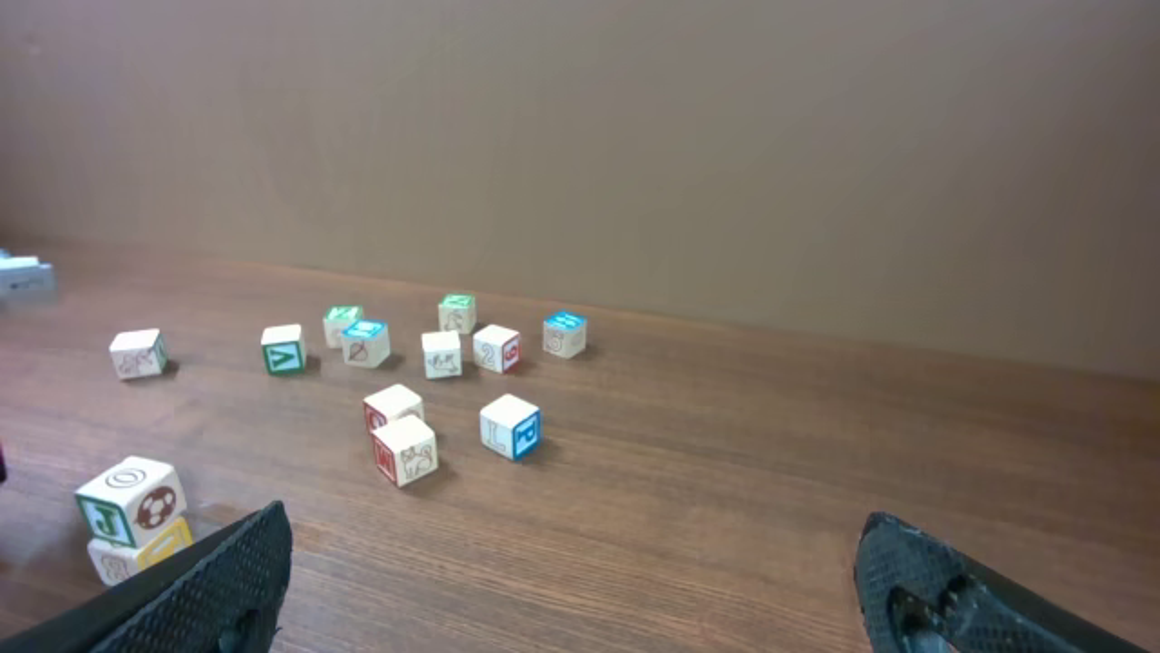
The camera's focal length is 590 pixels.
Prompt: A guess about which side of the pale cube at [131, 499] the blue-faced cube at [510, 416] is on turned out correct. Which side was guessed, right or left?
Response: Right

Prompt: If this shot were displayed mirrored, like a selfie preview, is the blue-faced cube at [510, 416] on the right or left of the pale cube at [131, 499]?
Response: Left

